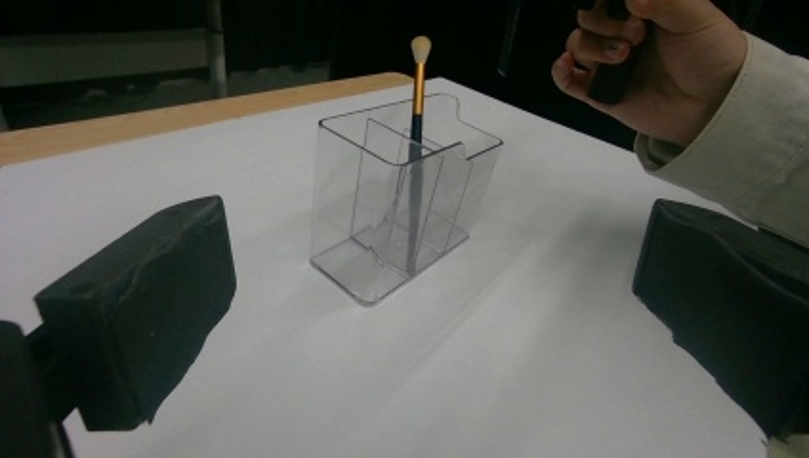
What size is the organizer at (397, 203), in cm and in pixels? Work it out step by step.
Real size ≈ 12.7 cm
Edge pixels: (400, 285), (411, 102)
Size in the image = √((411 - 400)² + (285 - 102)²) = 183 px
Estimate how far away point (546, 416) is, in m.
0.22
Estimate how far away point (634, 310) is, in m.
0.31
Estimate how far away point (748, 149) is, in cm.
27.1
